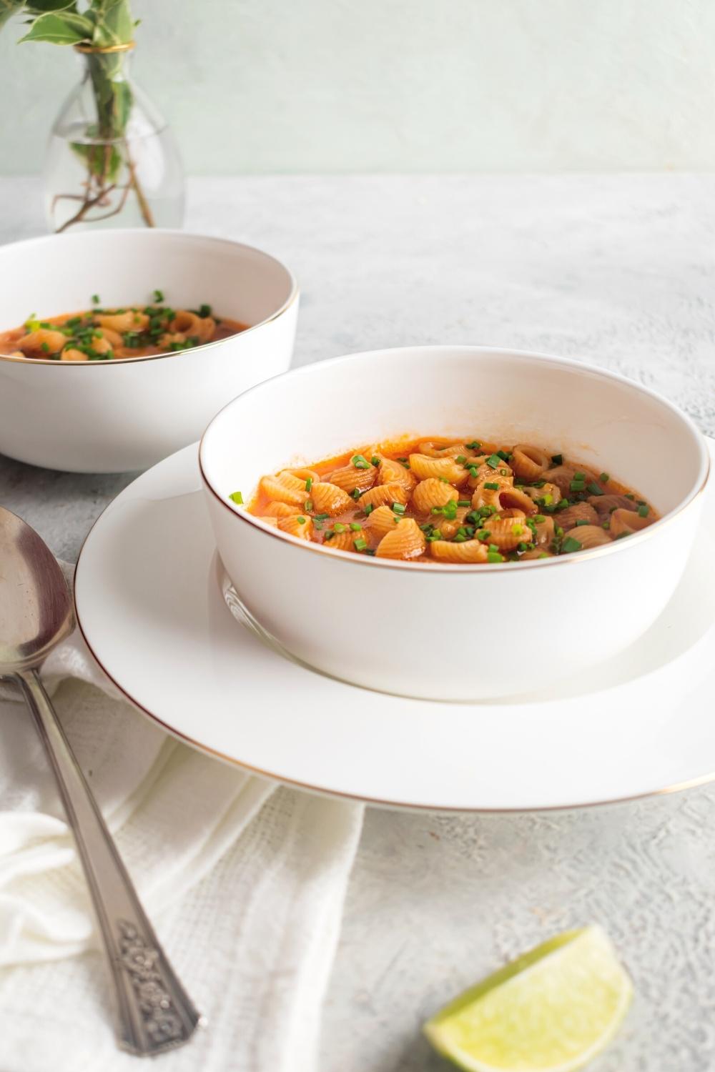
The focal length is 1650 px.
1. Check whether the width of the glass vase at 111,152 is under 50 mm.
No.
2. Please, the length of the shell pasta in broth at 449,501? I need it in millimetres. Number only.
146
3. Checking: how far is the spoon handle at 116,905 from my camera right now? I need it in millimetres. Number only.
462
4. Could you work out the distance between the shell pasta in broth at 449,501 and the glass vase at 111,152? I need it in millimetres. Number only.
334
